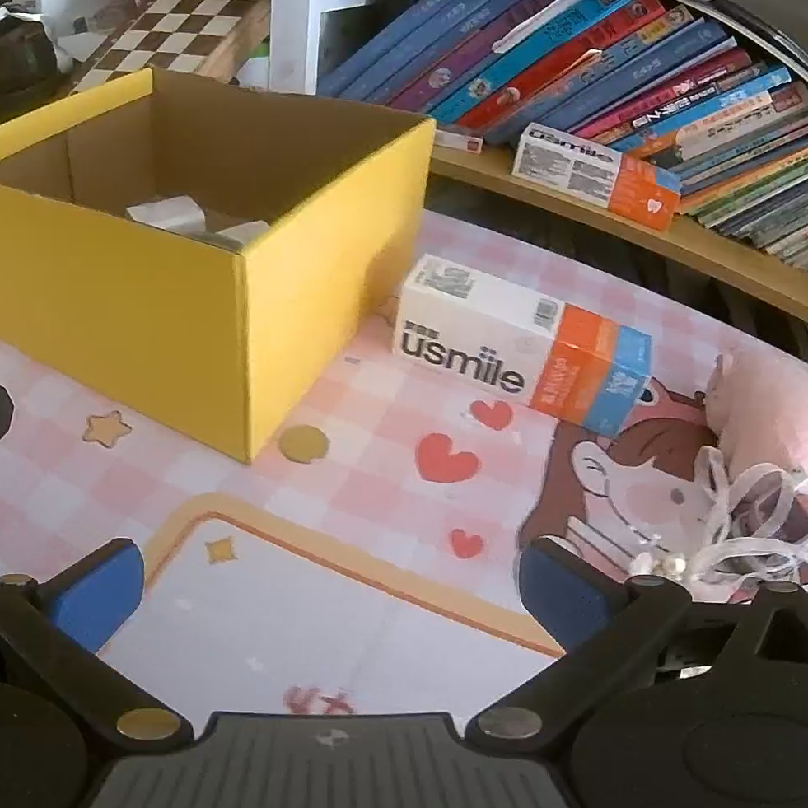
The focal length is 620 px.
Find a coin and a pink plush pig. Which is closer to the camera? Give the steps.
Coin: at (301, 444), depth ≈ 31.9 cm
Pink plush pig: at (777, 419), depth ≈ 27.0 cm
Depths: 27.0 < 31.9
Closer: pink plush pig
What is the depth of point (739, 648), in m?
0.06
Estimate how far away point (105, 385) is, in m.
0.32
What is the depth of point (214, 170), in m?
0.47
